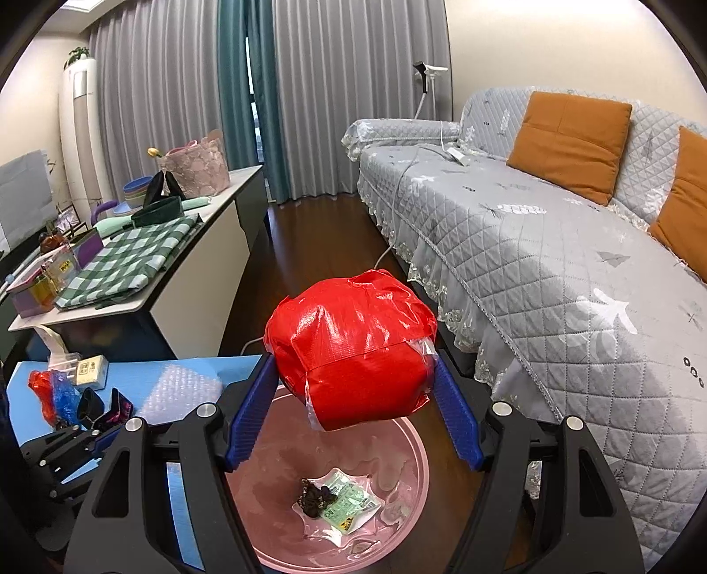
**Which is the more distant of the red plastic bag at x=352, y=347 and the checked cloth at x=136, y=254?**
the checked cloth

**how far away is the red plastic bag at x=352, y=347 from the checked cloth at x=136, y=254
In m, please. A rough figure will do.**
0.50 m

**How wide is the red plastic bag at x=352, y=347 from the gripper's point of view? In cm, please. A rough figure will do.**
7 cm

